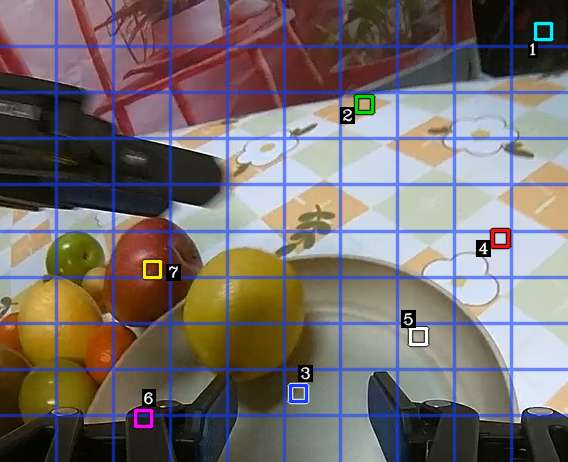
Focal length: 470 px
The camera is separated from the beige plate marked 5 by 19.5 centimeters.
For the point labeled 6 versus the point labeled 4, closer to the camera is the point labeled 6.
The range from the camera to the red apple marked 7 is 24.1 centimeters.
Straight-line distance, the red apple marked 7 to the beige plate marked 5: 13.9 centimeters.
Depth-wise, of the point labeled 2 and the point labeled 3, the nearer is the point labeled 3.
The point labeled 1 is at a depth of 100.4 centimeters.
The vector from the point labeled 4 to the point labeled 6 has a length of 21.3 centimeters.
